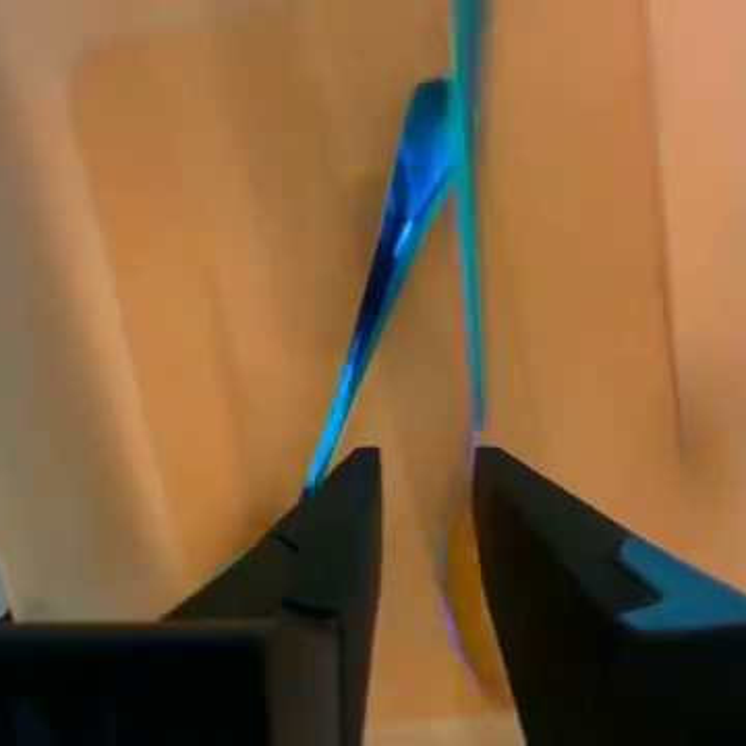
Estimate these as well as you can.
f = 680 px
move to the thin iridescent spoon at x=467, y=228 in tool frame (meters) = 0.014 to the right, 0.026 up and 0.097 forward
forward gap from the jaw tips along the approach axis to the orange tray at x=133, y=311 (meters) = 0.108
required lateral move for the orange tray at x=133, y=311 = left
